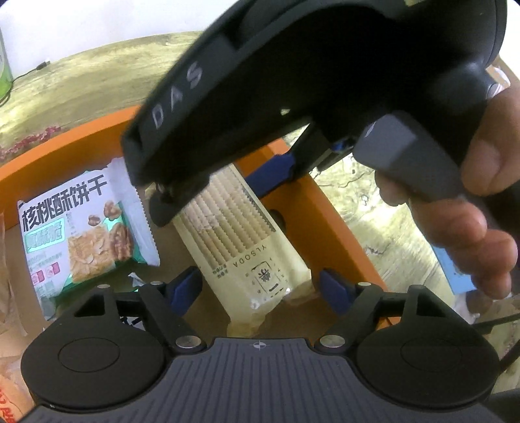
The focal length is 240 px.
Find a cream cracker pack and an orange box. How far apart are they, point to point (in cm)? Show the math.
Cream cracker pack: at (247, 247), depth ~ 13.2 cm
Orange box: at (65, 143), depth ~ 13.1 cm
Difference across the image ~ 15.3 cm
Depth difference = 13.2 - 13.1 = 0.1 cm
Distance = sqrt(difference across the image**2 + depth difference**2) = sqrt(15.3**2 + 0.1**2) = 15.3 cm
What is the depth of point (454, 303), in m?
0.228
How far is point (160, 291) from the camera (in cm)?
9.4
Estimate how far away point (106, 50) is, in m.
0.260
